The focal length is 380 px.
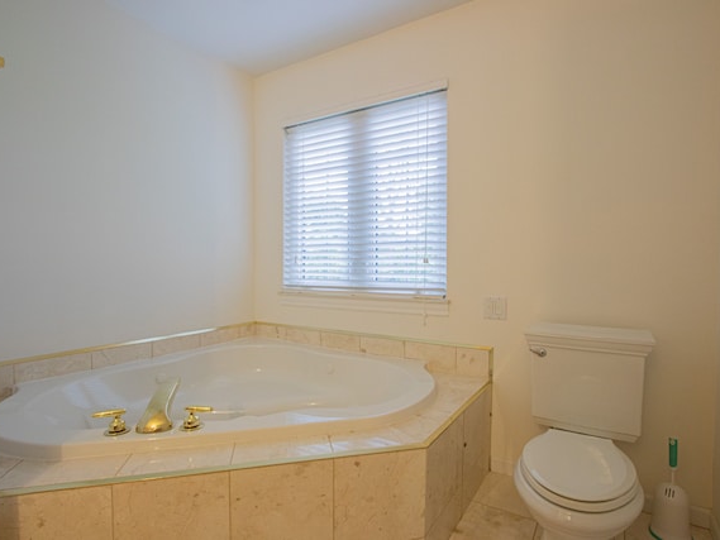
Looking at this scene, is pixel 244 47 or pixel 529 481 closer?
pixel 529 481

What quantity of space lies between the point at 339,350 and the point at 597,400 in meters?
1.41

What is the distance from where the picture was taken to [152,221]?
2.21m

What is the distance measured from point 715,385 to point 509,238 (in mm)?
1004

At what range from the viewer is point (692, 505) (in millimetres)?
1542

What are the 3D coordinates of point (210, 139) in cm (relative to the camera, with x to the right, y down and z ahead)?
(-98, -86, 251)

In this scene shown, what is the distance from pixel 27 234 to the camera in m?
1.73

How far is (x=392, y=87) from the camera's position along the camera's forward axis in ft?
7.25

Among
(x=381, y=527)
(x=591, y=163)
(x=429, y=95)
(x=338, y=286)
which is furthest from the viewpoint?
(x=338, y=286)

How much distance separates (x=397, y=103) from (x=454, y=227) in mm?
827

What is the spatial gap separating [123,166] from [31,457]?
1.47 meters

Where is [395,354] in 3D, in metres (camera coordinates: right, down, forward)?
(0.21, 0.50, 2.22)

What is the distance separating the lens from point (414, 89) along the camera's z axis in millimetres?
2134

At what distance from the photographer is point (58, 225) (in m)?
1.83

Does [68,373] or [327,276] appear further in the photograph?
[327,276]

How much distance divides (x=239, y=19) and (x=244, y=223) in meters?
1.25

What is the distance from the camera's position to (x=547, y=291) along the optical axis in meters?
1.80

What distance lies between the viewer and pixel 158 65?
7.26 ft

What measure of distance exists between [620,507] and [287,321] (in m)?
2.08

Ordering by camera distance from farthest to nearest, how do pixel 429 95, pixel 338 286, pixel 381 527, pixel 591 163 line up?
pixel 338 286
pixel 429 95
pixel 591 163
pixel 381 527

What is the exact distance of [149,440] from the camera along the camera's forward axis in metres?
1.22

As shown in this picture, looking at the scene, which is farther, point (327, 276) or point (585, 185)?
point (327, 276)

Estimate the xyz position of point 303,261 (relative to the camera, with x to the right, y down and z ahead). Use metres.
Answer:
(-0.40, -0.06, 2.66)
